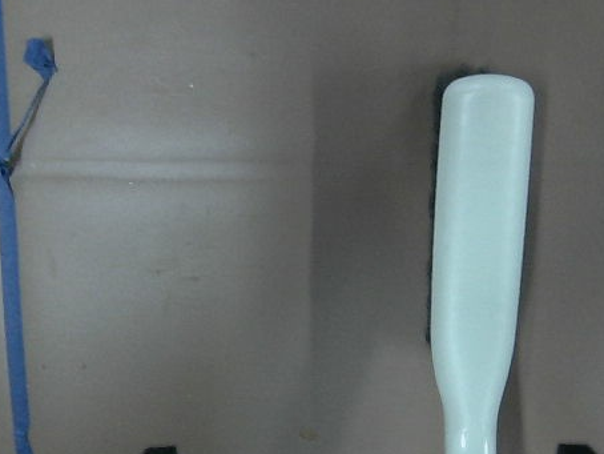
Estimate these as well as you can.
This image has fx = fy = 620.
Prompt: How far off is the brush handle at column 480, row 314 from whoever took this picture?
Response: 27.3 centimetres

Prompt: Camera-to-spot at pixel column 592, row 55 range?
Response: 30.5 centimetres

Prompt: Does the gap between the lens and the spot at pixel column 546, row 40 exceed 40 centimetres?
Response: nope

